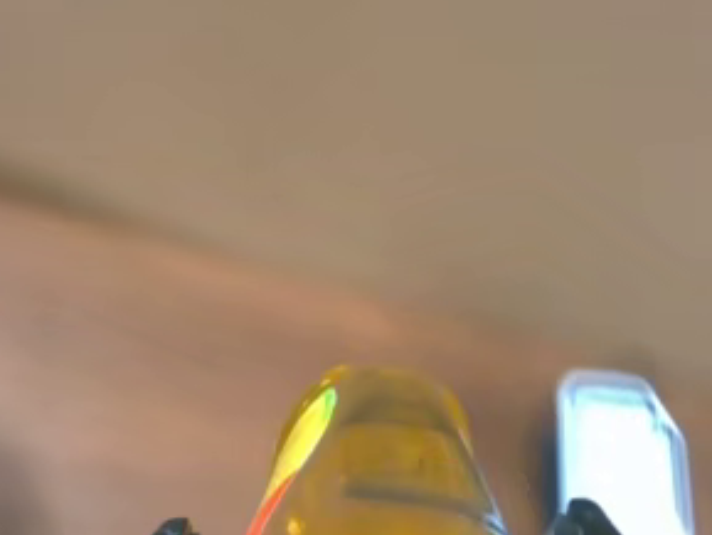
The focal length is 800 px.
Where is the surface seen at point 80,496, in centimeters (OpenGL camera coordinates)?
(-17.5, -14.6, -51.3)

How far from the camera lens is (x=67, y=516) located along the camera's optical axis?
0.504 meters

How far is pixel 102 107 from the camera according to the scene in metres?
0.567

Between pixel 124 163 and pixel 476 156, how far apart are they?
0.262 metres

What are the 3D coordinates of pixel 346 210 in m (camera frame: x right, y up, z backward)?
(-0.007, 0.043, -0.616)

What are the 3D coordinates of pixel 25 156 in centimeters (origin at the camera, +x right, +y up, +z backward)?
(-24.9, 8.4, -61.1)

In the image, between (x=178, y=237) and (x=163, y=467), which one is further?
(x=178, y=237)

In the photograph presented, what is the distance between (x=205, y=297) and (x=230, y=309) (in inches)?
0.86

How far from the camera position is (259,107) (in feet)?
1.803

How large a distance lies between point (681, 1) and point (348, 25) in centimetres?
19.6

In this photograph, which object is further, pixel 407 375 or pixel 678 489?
pixel 407 375

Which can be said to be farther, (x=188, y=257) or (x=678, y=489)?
(x=188, y=257)

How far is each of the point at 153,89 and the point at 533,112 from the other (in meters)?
0.256

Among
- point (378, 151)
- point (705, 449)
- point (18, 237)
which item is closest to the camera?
point (378, 151)

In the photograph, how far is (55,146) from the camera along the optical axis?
1.971 feet

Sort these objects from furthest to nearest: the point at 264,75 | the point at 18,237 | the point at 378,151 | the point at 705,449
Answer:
1. the point at 705,449
2. the point at 18,237
3. the point at 378,151
4. the point at 264,75

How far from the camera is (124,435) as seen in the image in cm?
54.8

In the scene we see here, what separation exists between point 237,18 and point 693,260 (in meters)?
0.382

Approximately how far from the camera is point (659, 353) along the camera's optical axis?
704mm

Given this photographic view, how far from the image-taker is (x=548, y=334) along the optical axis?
70.1cm

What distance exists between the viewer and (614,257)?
24.35 inches

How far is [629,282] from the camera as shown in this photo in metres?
0.639

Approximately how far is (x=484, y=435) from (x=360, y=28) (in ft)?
1.062
